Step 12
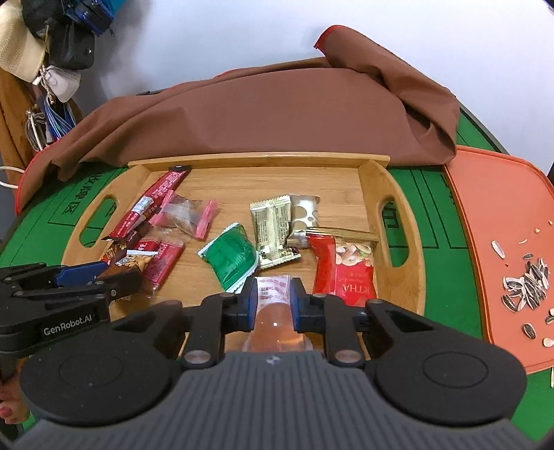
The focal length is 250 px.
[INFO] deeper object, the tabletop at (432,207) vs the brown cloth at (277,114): The brown cloth
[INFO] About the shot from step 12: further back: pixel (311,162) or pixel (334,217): Pixel (311,162)
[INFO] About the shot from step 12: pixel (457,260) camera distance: 8.6 inches
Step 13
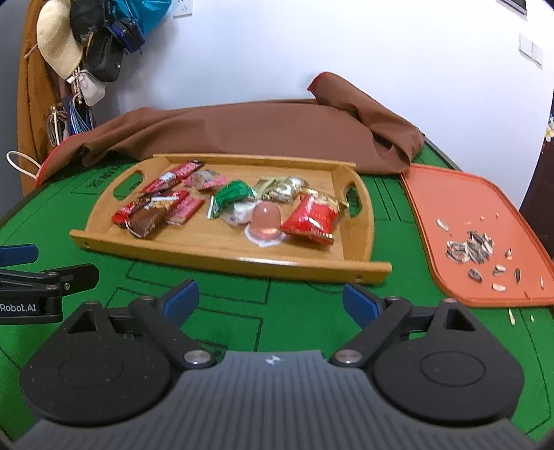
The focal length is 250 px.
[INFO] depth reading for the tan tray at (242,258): 9.4 inches
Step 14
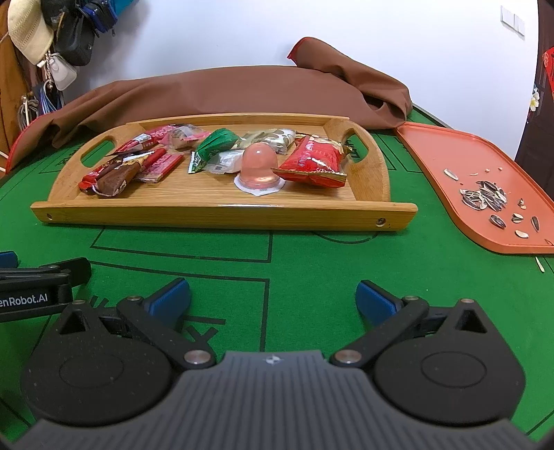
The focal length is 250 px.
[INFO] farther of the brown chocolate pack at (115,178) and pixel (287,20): Pixel (287,20)
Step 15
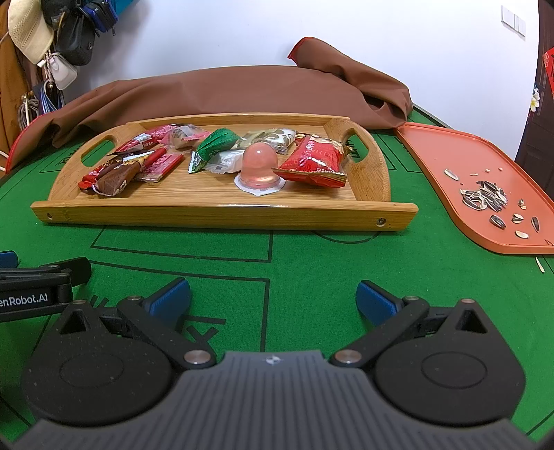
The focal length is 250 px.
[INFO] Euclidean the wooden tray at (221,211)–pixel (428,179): 10.1 inches
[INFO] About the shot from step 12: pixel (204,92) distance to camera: 14.1 inches
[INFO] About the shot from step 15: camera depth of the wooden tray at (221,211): 7.4 inches
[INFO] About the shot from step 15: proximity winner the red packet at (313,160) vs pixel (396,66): The red packet at (313,160)
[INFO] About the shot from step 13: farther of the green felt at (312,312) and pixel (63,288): The green felt at (312,312)
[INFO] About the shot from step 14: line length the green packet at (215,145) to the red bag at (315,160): 4.1 inches
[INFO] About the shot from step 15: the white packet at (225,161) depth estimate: 9.4 inches
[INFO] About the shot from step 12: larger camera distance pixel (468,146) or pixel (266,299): Pixel (468,146)
